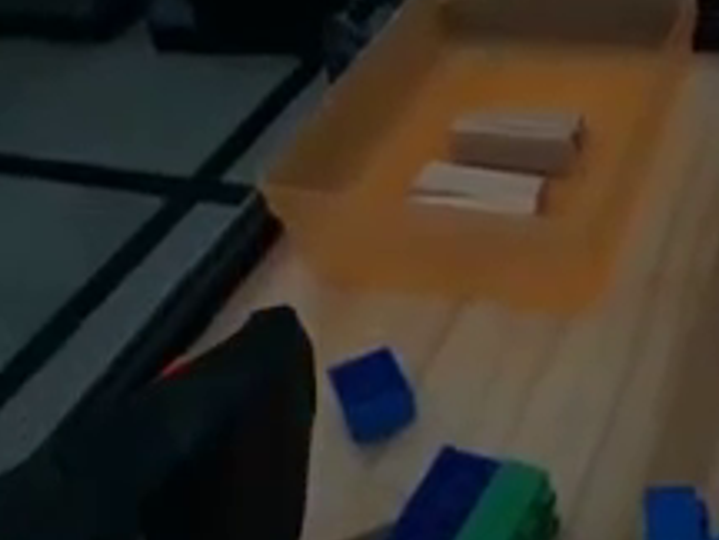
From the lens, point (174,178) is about 232.0 cm away.
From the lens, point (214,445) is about 8.0 cm away.
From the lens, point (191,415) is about 8.3 cm away.
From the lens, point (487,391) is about 51.1 cm away.
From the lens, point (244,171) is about 227.2 cm away.
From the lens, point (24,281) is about 214.5 cm away.
